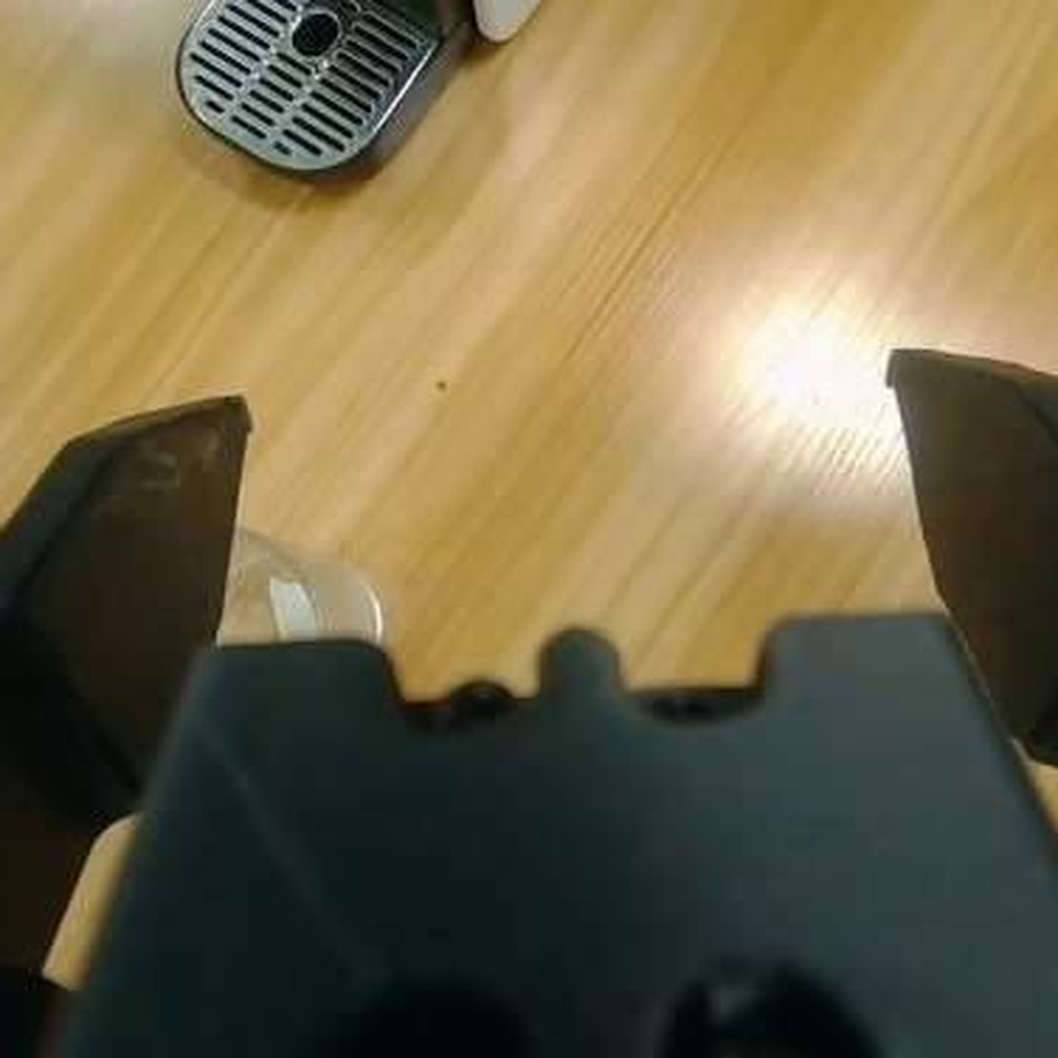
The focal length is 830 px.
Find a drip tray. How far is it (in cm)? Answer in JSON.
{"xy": [299, 68], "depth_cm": 31.1}
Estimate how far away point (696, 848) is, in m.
0.04
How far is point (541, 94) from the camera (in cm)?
33.7
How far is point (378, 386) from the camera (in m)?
0.32
